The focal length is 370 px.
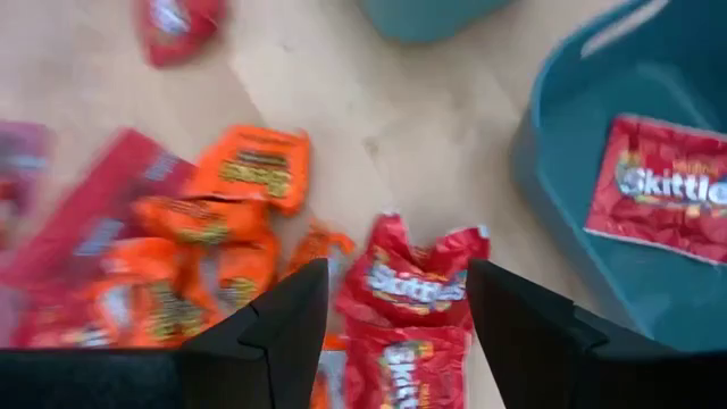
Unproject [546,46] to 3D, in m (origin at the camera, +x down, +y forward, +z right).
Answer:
(-0.103, 0.233, 0.116)

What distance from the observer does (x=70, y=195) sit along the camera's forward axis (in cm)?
21.5

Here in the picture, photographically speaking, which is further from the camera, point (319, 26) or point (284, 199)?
point (319, 26)

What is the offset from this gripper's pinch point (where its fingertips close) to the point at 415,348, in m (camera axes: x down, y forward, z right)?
(0.057, 0.088, 0.016)

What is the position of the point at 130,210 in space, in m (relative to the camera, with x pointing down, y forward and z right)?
(0.002, 0.225, -0.145)

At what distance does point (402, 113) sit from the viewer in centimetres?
23.2

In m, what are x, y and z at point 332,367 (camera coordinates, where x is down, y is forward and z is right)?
(0.085, 0.195, -0.018)

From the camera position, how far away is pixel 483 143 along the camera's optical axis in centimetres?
22.6

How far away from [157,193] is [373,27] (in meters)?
0.175

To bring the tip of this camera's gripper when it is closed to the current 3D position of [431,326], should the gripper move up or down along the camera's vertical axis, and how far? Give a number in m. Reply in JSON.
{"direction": "down", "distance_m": 0.046}

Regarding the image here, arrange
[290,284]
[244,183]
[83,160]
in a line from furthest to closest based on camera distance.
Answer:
[83,160] → [244,183] → [290,284]

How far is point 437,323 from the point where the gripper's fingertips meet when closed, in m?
0.104

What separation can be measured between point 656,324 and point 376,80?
21.5 cm

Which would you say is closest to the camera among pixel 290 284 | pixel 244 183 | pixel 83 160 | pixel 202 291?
pixel 290 284

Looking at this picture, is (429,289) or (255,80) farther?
(255,80)

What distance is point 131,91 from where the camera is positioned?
245 millimetres

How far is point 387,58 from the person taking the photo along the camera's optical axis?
23.8 centimetres

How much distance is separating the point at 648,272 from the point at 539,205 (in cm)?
8.0

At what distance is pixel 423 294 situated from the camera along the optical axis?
0.196 metres

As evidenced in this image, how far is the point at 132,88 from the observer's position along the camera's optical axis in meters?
0.246

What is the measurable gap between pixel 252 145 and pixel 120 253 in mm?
90

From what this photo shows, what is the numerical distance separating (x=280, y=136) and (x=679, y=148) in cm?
22.6

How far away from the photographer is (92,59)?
0.251m

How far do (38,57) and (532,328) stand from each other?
1.125 ft

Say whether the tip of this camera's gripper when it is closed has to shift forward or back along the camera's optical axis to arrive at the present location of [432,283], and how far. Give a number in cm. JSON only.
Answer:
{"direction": "forward", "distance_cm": 8.5}

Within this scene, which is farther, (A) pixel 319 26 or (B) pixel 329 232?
(A) pixel 319 26

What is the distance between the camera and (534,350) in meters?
0.072
